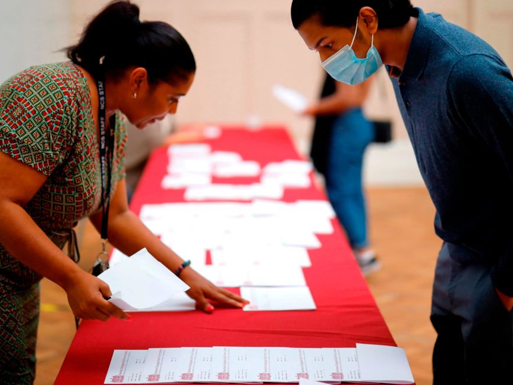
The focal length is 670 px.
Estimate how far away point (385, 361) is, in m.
1.45
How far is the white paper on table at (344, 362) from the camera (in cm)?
145.2
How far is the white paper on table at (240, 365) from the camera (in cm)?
145.0
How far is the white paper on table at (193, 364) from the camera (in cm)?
144.9
